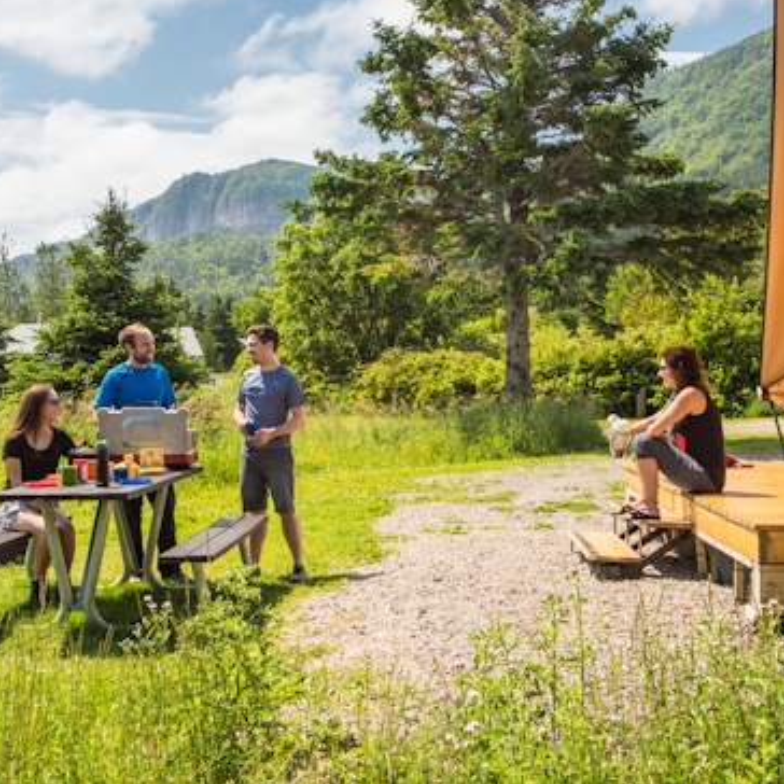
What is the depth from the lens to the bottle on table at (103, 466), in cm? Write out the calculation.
Edges: (103, 441), (103, 486)
Physical span parallel to the image plane ~ 27.7 cm
Apparent span = 486 - 441 = 45 px
Focal length ~ 1090 px
Depth = focal length * physical span / apparent span = 1090 * 27.7 / 45 = 671.0 cm
